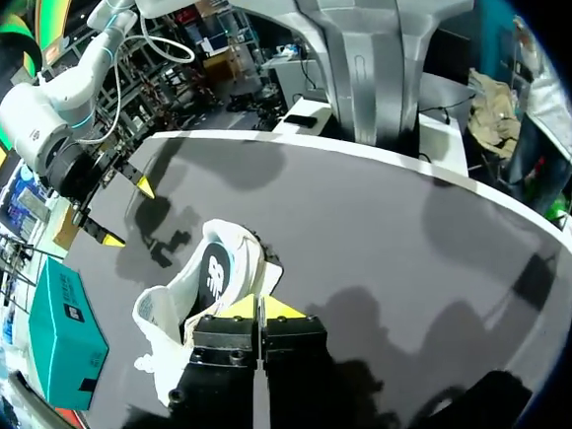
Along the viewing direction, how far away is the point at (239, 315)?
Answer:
8.9 cm
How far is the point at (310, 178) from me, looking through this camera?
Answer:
37.9 cm
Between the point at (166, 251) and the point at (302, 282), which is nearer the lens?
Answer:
The point at (302, 282)
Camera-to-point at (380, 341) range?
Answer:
20.8 cm
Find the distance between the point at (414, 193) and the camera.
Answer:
30.8 cm
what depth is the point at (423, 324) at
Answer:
20.1 cm
